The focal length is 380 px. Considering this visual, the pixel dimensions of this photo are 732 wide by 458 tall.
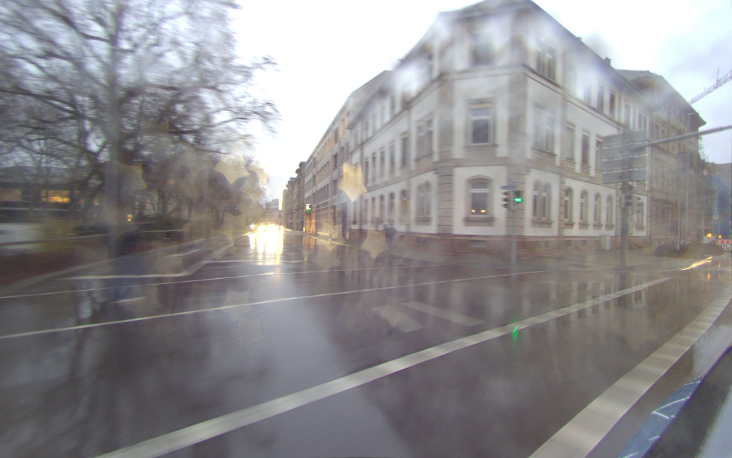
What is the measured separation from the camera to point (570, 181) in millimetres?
22659

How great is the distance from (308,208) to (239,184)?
24601 millimetres

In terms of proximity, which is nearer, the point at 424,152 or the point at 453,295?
the point at 453,295

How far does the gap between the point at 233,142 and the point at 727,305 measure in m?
28.2

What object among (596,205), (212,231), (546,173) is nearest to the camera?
(546,173)

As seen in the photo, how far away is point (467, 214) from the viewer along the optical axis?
64.3ft

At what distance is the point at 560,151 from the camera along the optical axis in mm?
21358

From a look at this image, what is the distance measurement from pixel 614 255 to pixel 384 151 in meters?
17.2

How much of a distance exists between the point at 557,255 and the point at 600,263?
2905 millimetres

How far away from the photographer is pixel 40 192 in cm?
6185

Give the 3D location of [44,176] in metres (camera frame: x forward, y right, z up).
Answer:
(44.43, -37.20, 5.44)

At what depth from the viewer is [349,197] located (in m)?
43.2

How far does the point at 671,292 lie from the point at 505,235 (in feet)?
31.4

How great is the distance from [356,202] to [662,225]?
29238mm

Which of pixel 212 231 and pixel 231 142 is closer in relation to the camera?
pixel 231 142

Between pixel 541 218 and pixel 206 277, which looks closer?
pixel 206 277

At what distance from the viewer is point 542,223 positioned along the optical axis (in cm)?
2019

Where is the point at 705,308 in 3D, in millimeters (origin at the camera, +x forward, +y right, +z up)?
(7440, 6763, -1585)

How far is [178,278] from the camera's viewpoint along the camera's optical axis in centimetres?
996

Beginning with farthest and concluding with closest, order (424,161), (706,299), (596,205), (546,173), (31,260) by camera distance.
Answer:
(596,205), (424,161), (546,173), (31,260), (706,299)

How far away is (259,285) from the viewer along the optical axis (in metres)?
8.84

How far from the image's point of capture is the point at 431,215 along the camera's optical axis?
21459 millimetres

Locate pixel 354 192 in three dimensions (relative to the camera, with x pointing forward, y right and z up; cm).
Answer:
(4056, -74, 326)
